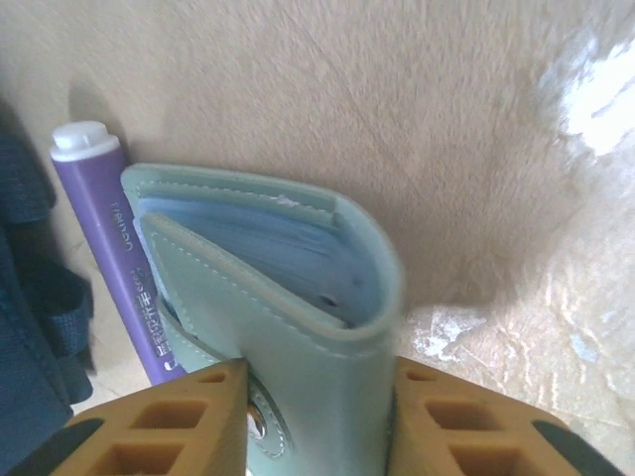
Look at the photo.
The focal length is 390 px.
is pixel column 510, row 230 further away than 0.2 meters from cam
True or false?
False
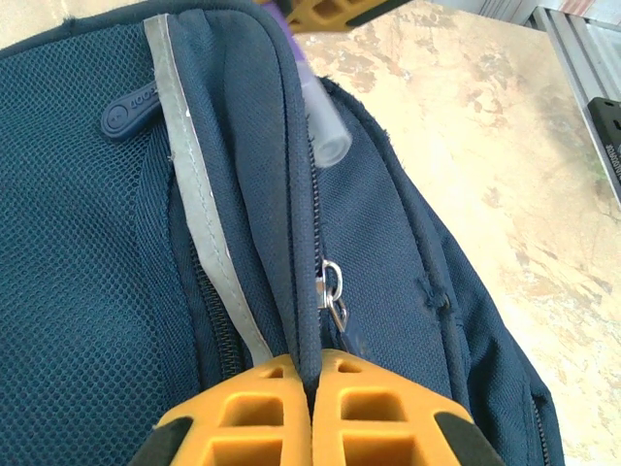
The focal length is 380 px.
is pixel column 120, row 425 further away than 0.049 meters from cam
True or false?
True
